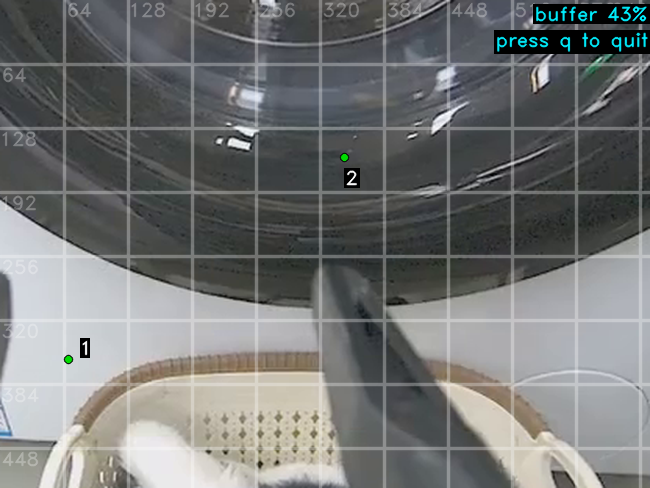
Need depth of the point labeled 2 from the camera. Its depth is about 15.8 inches.
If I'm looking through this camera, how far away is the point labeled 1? The depth is 20.6 inches.
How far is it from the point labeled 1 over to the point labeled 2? I get 10.3 inches.
